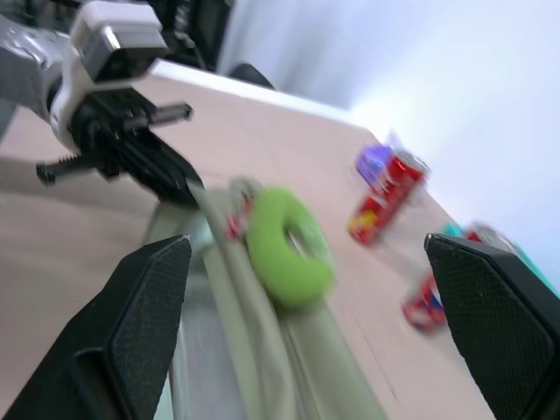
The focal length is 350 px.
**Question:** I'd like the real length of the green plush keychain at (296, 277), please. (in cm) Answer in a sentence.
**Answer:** In the real world, the longest dimension of the green plush keychain at (296, 277) is about 7.0 cm.

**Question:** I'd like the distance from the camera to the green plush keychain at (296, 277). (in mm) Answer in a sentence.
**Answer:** Seen from the camera, the green plush keychain at (296, 277) lies at a depth of 178 mm.

